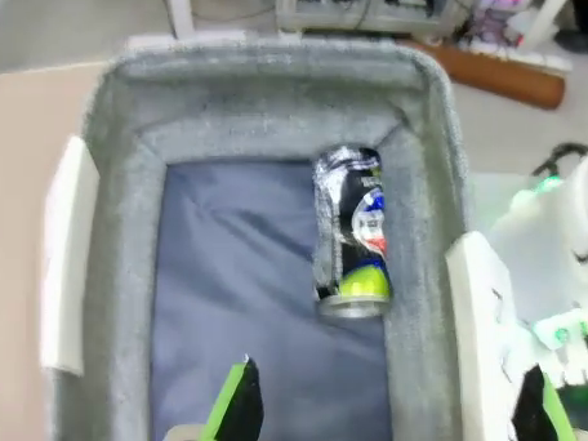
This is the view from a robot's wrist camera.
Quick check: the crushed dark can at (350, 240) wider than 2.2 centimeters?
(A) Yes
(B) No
A
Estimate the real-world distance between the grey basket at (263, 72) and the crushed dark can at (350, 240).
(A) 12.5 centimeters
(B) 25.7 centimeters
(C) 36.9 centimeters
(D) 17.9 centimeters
A
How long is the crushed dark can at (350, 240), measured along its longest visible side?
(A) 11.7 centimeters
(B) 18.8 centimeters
A
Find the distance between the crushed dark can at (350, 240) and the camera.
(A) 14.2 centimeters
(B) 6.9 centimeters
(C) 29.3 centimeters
C
